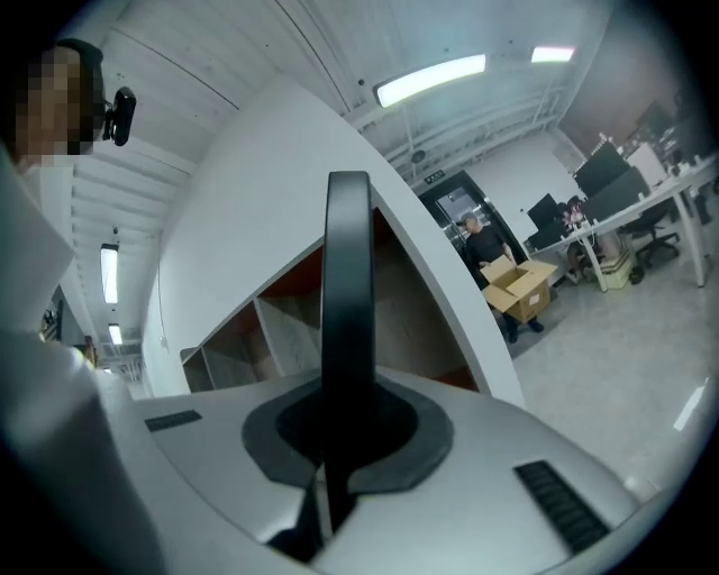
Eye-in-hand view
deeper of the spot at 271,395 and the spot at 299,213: spot at 299,213
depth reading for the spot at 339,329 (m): 0.081
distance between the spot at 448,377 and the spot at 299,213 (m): 0.496
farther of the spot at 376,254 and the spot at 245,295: spot at 245,295
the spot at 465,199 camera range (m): 2.636
